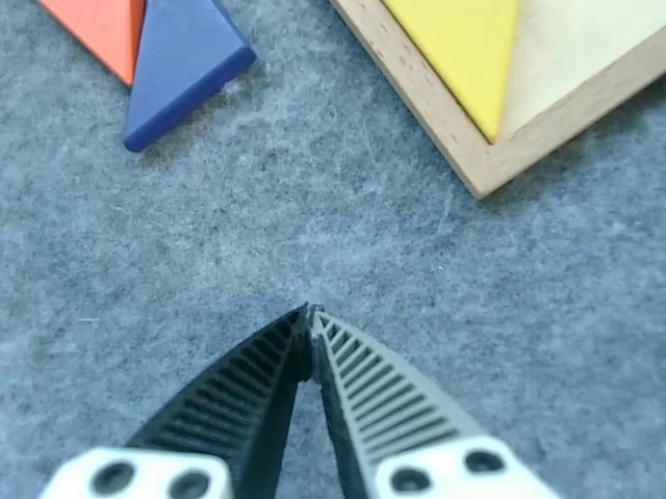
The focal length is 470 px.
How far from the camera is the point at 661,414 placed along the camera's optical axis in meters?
0.116

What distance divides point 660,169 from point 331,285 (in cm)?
9.0

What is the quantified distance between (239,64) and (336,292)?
71mm

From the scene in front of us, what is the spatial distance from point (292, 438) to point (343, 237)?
0.192ft

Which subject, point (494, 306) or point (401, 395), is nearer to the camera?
point (401, 395)

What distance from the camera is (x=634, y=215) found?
0.120 meters

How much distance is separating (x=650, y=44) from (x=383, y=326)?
3.79 inches

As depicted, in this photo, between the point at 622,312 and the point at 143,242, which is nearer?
the point at 622,312

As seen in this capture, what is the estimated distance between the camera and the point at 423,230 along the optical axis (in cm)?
12.9

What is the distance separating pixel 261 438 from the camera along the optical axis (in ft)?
0.284

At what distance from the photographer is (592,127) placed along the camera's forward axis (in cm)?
12.3

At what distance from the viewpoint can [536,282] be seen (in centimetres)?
12.3

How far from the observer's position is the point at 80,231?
0.480 ft

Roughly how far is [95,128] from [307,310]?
0.289 ft

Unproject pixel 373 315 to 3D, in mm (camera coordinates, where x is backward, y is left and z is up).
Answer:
(-130, -11, -19)

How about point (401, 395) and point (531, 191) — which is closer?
point (401, 395)

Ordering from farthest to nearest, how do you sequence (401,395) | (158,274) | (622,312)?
(158,274) → (622,312) → (401,395)

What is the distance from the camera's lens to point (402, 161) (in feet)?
0.430

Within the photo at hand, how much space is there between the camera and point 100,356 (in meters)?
0.143

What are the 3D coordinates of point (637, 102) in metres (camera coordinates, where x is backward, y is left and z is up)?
(-0.121, -0.079, 0.038)

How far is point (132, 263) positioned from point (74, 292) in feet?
0.070

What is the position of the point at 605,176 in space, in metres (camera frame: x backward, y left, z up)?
(-0.122, -0.071, 0.019)

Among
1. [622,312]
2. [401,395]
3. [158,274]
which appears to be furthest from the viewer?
[158,274]
